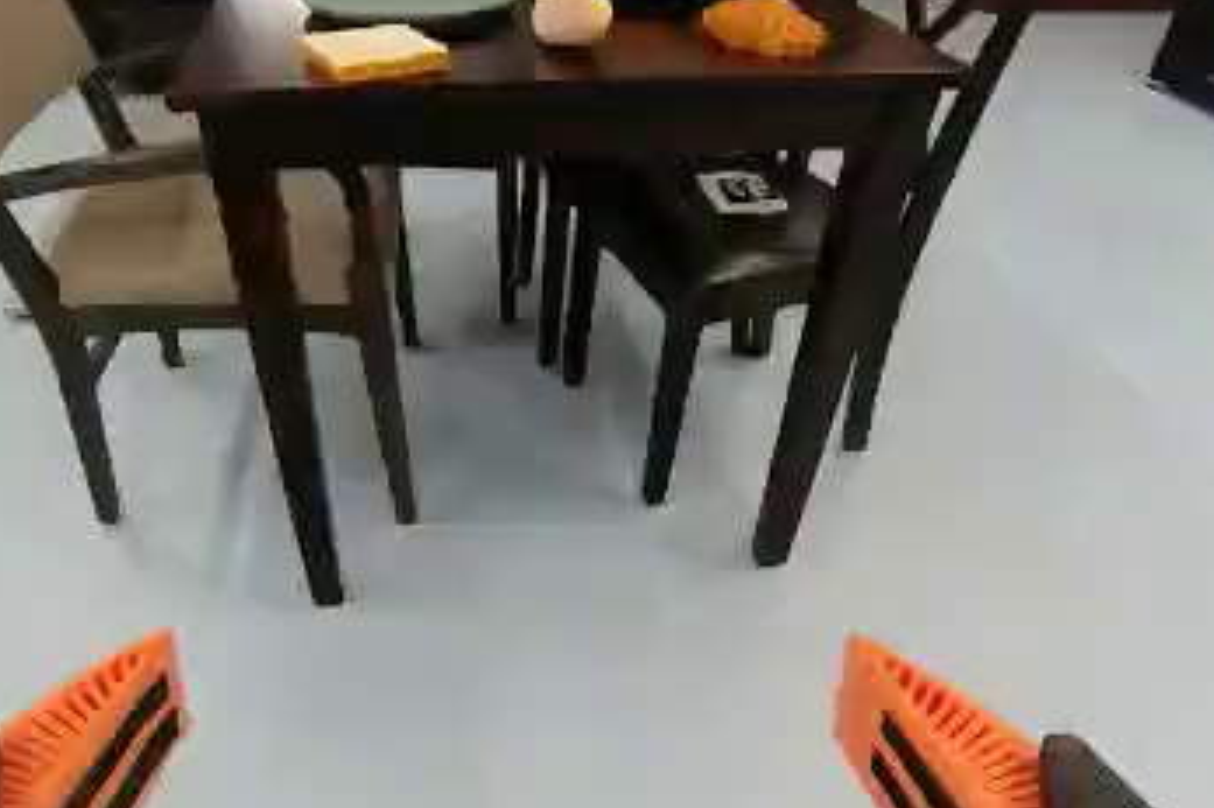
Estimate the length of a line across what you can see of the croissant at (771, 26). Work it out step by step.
Actual span: about 12.8 cm
Edge pixels: (697, 26), (823, 26)
Apparent span = 823 - 697 = 126 px
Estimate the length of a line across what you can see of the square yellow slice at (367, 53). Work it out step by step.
Actual span: about 13.4 cm
Edge pixels: (302, 59), (445, 48)
Apparent span = sqrt((445 - 302)^2 + (59 - 48)^2) = 143 px
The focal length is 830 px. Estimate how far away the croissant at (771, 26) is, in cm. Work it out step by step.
Distance = focal length * actual span / apparent span = 830 * 12.8 / 126 = 84.3 cm
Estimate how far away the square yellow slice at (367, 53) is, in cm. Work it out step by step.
Distance = focal length * actual span / apparent span = 830 * 13.4 / 143 = 77.8 cm
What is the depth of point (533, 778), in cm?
104.1
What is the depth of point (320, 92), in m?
0.751
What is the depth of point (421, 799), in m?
1.015
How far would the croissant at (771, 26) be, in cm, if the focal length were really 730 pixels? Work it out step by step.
Distance = focal length * actual span / apparent span = 730 * 12.8 / 126 = 74.2 cm
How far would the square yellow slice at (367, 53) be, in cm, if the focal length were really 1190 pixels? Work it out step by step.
Distance = focal length * actual span / apparent span = 1190 * 13.4 / 143 = 111.5 cm
